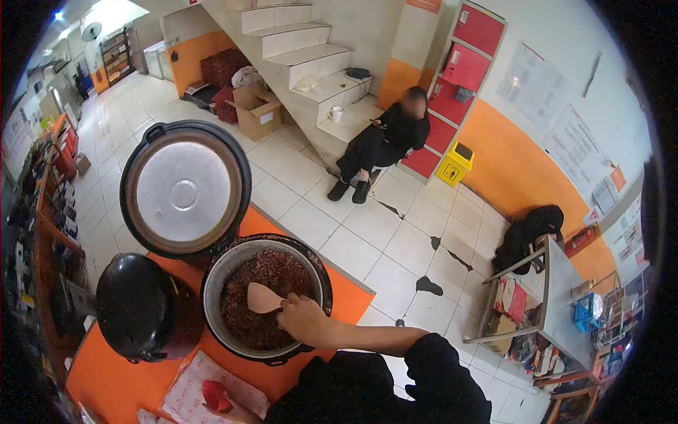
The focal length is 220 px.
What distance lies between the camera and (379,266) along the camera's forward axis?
1.54 m

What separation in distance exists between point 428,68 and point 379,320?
6.631 ft

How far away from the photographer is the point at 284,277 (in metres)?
0.46

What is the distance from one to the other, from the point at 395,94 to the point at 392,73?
0.18m

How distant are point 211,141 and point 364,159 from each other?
1.38 metres

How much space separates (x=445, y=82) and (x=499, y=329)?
1888 mm

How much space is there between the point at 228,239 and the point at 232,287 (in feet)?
0.38

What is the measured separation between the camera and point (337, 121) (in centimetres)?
169.3

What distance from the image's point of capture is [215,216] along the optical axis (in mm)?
394

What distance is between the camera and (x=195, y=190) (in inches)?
13.85

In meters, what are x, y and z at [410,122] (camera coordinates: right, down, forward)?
(0.608, -0.638, 1.402)

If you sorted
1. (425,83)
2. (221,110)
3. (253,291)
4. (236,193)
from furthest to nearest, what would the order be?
(221,110) → (425,83) → (253,291) → (236,193)

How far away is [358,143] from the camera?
161.7 cm

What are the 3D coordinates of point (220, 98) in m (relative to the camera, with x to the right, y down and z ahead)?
(-1.199, -1.276, 2.003)

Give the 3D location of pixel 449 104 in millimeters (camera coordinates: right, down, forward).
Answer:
(944, -817, 1323)

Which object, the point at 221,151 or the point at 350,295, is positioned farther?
the point at 350,295

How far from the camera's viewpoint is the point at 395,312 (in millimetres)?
1355

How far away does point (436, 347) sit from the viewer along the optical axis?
30.3 cm

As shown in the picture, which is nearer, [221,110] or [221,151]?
[221,151]

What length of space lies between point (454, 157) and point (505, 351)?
184.8 cm

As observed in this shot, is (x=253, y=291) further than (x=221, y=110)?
No

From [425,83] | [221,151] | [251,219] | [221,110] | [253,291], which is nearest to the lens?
[221,151]

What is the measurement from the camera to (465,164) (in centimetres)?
183.9
